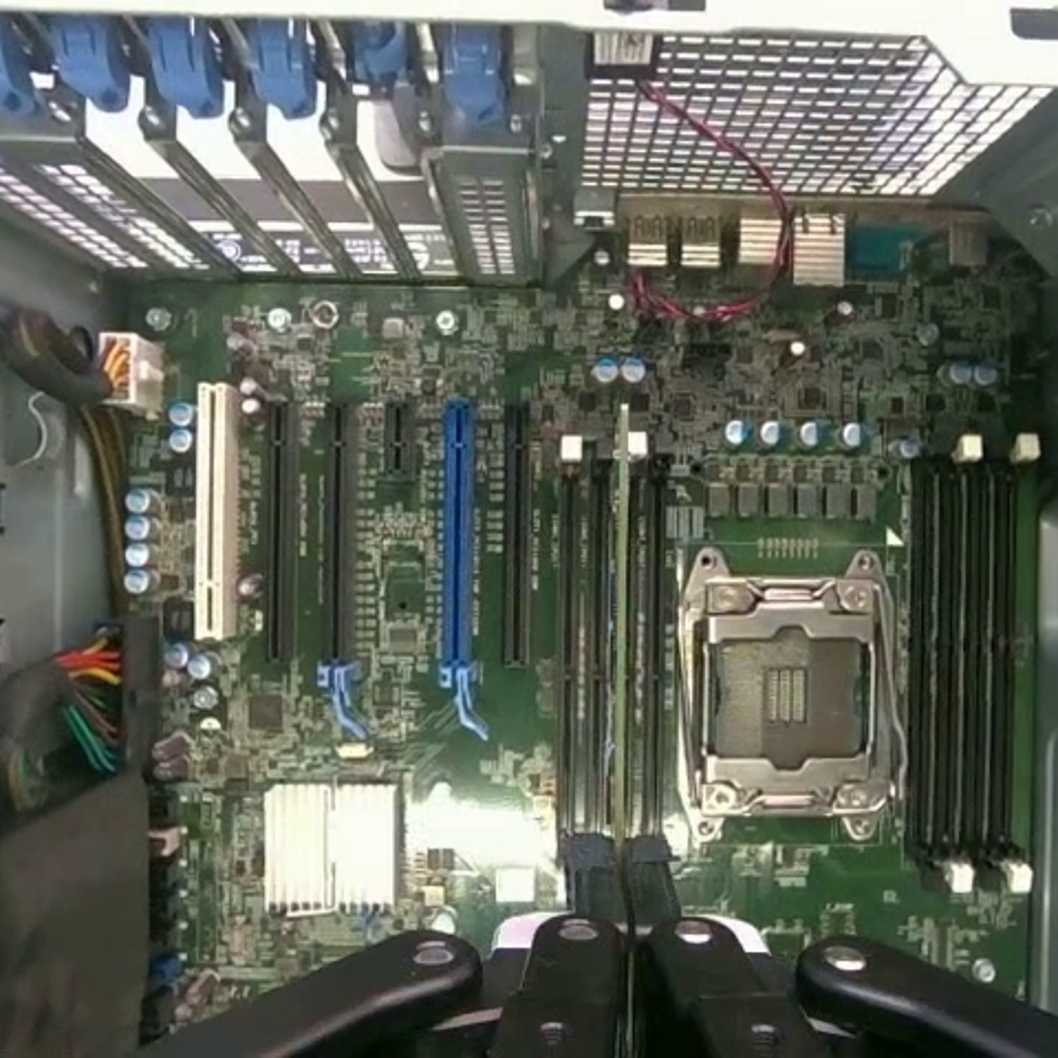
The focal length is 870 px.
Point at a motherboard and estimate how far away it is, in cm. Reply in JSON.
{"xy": [519, 571], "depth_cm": 30.3}
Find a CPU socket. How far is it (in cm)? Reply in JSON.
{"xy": [792, 732], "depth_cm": 30.4}
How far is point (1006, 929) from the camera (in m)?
0.310
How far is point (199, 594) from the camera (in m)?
0.286
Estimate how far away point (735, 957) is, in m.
0.095
